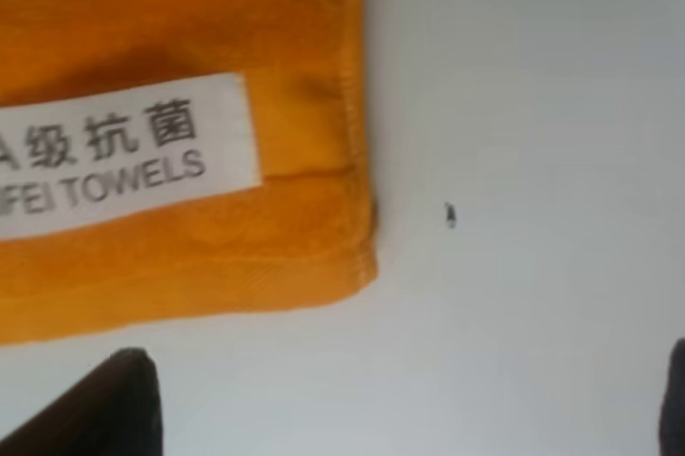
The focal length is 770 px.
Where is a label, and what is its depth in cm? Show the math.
Position in the image: (96, 151)
Opposite edges: (97, 94), (116, 217)
Span in the image = √((116 − 97)² + (217 − 94)²) = 124 px
Actual span ≈ 3.0 cm
Distance from the camera = focal length × actual span / span in the image = 770 × 3.0 / 124 = 18.6 cm
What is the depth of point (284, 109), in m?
0.184
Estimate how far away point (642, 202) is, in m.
0.203
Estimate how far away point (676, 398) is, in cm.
10.5
